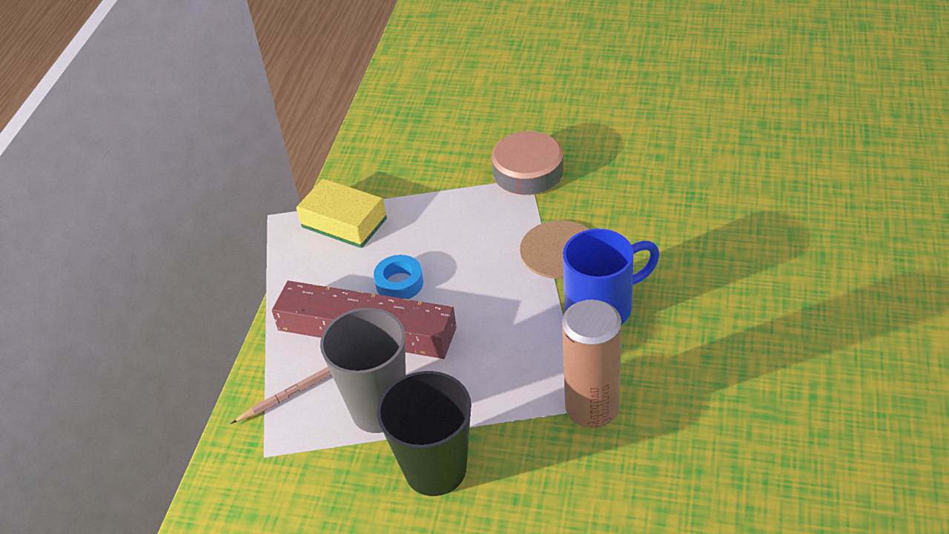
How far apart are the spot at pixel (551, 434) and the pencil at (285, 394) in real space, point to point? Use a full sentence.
The real-world distance between the spot at pixel (551, 434) and the pencil at (285, 394) is approximately 0.27 m.
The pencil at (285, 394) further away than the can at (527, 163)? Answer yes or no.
no
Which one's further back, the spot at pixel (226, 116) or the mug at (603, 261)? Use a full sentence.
Looking at the spot at pixel (226, 116) and the mug at (603, 261), the one further back is the spot at pixel (226, 116).
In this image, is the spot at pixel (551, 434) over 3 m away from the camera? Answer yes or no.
no
